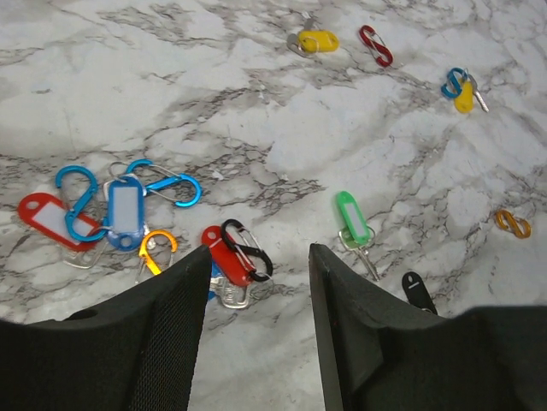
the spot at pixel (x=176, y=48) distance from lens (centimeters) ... 27.0
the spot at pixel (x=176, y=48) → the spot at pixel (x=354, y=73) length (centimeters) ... 17.6
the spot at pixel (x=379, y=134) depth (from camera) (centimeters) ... 32.9
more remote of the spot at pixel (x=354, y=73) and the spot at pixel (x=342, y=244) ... spot at pixel (x=354, y=73)
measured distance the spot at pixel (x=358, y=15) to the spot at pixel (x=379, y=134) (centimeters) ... 14.7
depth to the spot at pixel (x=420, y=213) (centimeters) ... 32.0
